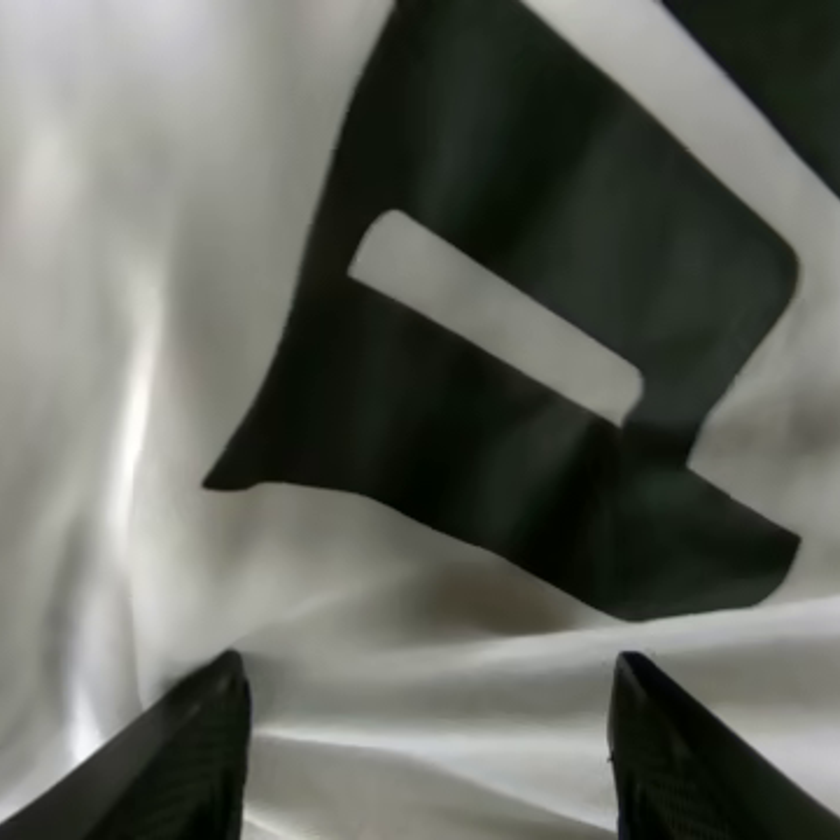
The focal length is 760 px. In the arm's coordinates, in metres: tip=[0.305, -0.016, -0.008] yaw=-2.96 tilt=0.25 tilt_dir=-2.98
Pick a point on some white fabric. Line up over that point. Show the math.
White fabric: at (3, 178)
Going straight down, the gripper lands at: (402, 620)
Offset right in the picture ≈ -0.040 m
Offset up in the picture ≈ 0.060 m
Picture right, in the arm's axes = (cos(yaw), sin(yaw)) = (cos(-2.96), sin(-2.96)) = (-0.984, -0.181)
Picture up, in the arm's axes = (-sin(yaw), cos(yaw)) = (0.181, -0.984)
Move = offset right · picture right + offset up · picture up = -0.040 · (-0.984, -0.181) + 0.060 · (0.181, -0.984) = (0.050, -0.052) m
Goal = tip + move = (0.305, -0.016) + (0.050, -0.052) = (0.355, -0.068) m
Length of the move = √(0.050² + (-0.052)²) = 0.072 m
Lined up before the move (within 0.02 m)? 0.072 ≥ 0.02, so no
